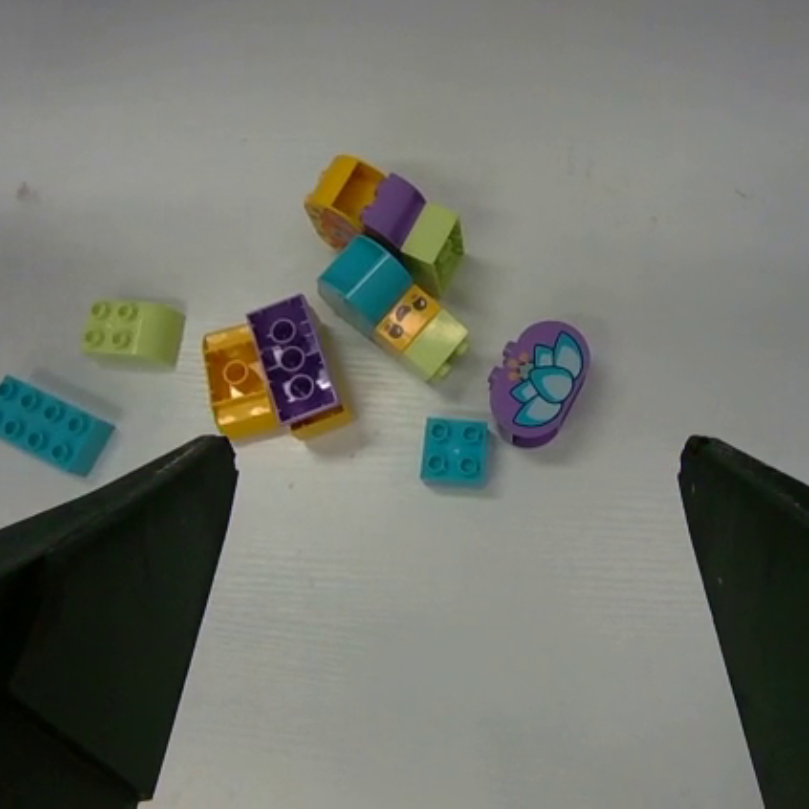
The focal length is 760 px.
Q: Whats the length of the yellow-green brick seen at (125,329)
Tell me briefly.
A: Roughly 5.1 centimetres at its longest.
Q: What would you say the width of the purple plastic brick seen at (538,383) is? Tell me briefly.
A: About 4.0 centimetres across.
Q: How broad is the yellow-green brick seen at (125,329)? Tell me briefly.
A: Something like 3.5 centimetres.
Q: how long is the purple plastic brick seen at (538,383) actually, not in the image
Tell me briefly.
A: Somewhere around 6.6 centimetres.
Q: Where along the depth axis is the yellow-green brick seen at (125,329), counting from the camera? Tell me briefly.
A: Roughly 41.6 centimetres.
